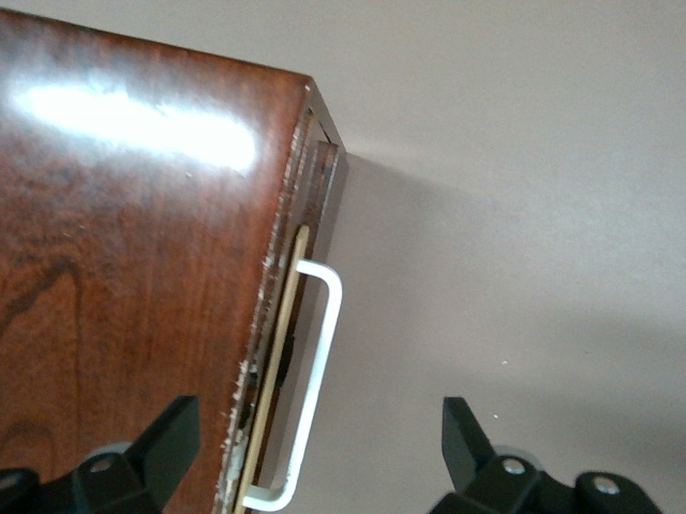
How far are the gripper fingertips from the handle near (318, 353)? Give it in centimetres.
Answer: 9.3 cm.
